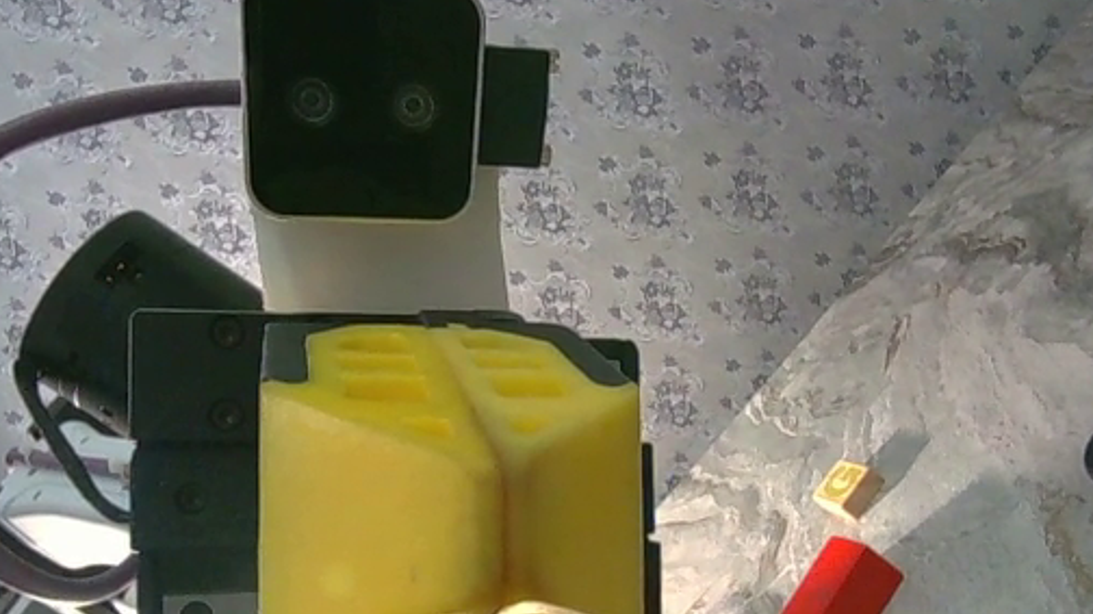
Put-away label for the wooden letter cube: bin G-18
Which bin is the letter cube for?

Bin G-18

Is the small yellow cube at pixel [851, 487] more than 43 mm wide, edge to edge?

no

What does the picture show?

A robot gripper with yellow fingers is above a marbled surface with a small wooden letter cube and a red block on it.

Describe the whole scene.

A gripper with yellow fingers and a dark body fills the lower middle, with a dark two-lens device on a pale mount above it. To the right, a small wooden cube and a red block sit on a grey marbled surface in bright light, casting shadows. The rest of the background is a pale grey surface with a repeating floral pattern.

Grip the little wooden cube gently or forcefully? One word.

Gently

